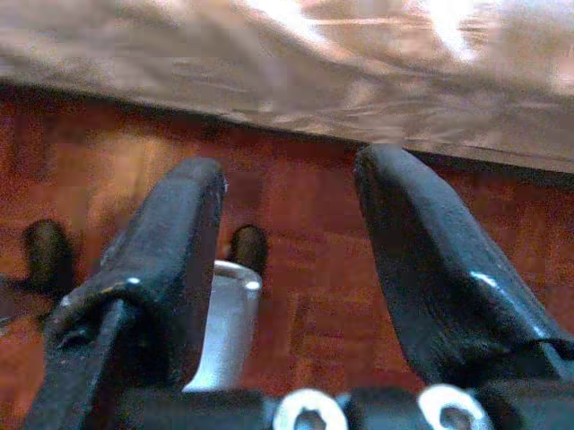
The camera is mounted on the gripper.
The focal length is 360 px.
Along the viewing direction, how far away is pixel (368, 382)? about 73.0 centimetres
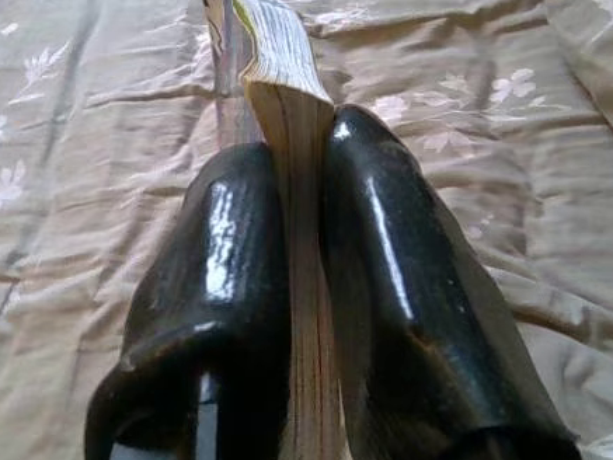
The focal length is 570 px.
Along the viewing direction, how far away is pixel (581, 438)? about 34.4 centimetres
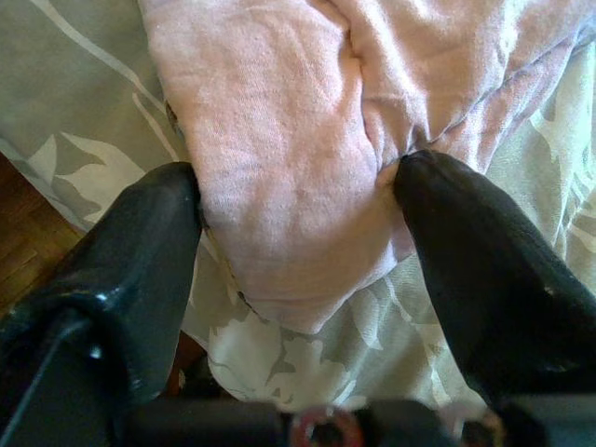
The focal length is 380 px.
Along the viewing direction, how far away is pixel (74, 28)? about 11.1 centimetres
